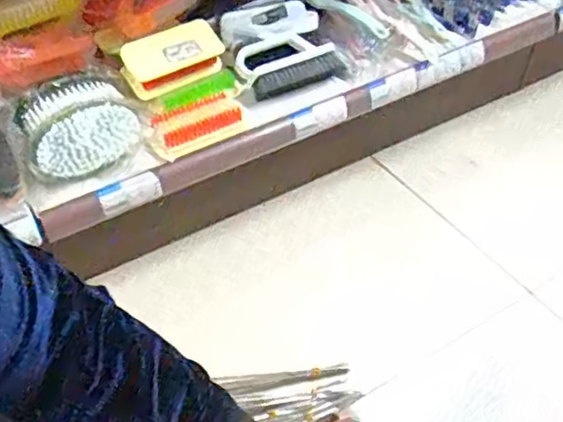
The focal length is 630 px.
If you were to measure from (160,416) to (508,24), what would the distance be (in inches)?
35.64

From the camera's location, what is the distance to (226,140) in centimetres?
85.3

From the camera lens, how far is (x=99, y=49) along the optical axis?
0.898 metres

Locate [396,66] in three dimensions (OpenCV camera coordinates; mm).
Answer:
(176, -220, 961)

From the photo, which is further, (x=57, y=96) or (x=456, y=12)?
(x=456, y=12)

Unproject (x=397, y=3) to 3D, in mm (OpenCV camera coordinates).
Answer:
(185, -330, 1003)

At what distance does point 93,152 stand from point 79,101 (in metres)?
0.075

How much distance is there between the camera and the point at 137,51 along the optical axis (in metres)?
0.870

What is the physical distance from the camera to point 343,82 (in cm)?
92.7

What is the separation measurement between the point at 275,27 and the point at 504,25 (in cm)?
39.3

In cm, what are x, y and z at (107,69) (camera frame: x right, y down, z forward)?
(-24.4, -19.9, 87.8)

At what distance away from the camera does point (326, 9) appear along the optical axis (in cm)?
98.4

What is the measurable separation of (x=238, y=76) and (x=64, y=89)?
0.807 ft

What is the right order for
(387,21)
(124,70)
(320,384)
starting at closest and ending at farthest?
(320,384)
(124,70)
(387,21)

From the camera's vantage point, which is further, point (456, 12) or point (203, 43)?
point (456, 12)

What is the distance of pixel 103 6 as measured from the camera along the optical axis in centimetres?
91.2

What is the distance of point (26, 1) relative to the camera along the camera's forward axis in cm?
86.1

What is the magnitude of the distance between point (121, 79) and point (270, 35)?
228mm

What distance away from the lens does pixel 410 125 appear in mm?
1078

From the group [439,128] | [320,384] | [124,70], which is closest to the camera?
[320,384]

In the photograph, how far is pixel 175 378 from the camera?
0.412 metres

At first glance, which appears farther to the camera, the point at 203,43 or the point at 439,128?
the point at 439,128

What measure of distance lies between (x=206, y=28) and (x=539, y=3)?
59.6cm
